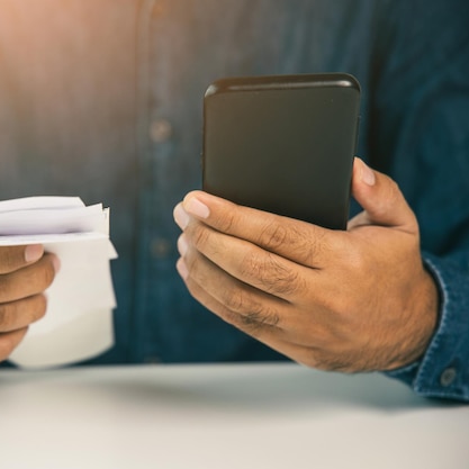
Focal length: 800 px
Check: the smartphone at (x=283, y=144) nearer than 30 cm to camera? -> nope
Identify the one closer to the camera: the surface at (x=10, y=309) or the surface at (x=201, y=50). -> The surface at (x=10, y=309) is the nearer one.
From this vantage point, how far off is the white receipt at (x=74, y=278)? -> Close to 43.0 cm.
